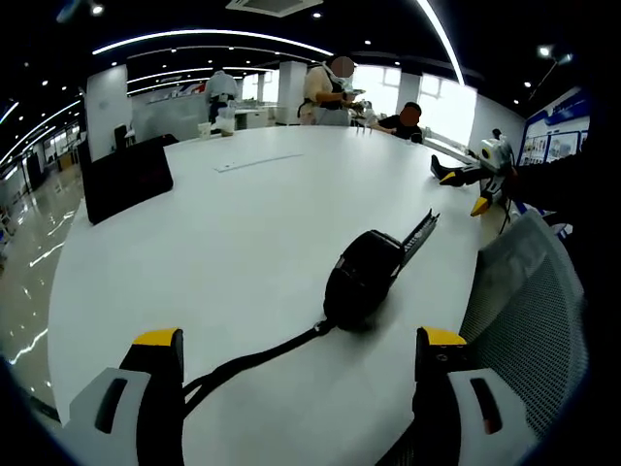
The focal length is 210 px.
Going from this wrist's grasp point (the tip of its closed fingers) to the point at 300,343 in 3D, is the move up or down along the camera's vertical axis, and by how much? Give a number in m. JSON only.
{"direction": "down", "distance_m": 0.045}

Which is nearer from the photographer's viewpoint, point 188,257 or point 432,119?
point 188,257

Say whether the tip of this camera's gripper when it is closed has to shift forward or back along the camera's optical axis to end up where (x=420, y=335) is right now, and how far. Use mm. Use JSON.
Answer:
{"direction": "back", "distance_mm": 20}

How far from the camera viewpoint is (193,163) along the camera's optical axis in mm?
546

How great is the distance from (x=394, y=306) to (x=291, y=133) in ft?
3.327

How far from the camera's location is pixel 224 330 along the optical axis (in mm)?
176

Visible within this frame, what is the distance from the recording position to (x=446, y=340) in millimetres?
81

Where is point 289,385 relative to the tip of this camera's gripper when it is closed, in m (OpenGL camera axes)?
(-0.016, -0.074, -0.026)

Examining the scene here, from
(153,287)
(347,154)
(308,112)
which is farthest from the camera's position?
(308,112)

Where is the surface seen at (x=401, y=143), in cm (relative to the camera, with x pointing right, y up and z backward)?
(70.5, 65.6, -126.6)

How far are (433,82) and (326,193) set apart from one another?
5.209 meters

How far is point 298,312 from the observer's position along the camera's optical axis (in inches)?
8.07

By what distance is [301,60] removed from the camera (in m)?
4.450

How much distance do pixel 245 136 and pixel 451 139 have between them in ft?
15.037

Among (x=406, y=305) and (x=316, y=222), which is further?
(x=316, y=222)

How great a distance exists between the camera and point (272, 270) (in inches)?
9.76

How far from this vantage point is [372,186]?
1.627 feet

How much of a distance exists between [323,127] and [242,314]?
1.405 meters

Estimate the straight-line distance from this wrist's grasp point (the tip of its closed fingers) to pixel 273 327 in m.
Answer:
0.087

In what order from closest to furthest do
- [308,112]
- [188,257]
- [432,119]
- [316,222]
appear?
[188,257] < [316,222] < [308,112] < [432,119]

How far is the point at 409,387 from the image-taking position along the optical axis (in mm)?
138

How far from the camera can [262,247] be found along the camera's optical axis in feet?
0.915

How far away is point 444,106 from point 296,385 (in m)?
5.247

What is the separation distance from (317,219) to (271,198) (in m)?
0.109

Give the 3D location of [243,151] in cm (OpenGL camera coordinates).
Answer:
(-21.4, 28.4, -65.2)

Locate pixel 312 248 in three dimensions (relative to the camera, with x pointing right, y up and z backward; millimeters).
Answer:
(12, -21, -289)

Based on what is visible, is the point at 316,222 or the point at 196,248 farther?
the point at 316,222
